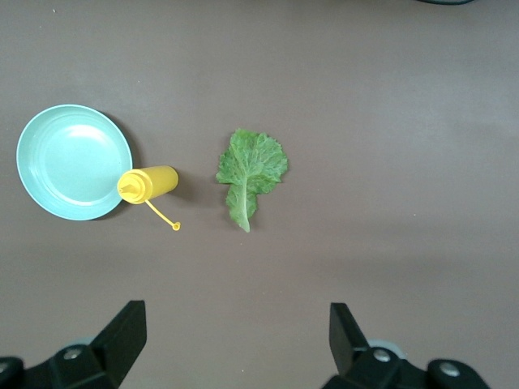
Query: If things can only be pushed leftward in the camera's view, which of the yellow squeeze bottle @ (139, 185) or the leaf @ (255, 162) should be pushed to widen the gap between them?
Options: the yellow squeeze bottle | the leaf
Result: the yellow squeeze bottle
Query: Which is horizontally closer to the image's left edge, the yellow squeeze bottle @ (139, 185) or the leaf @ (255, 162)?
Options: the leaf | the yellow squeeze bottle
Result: the yellow squeeze bottle
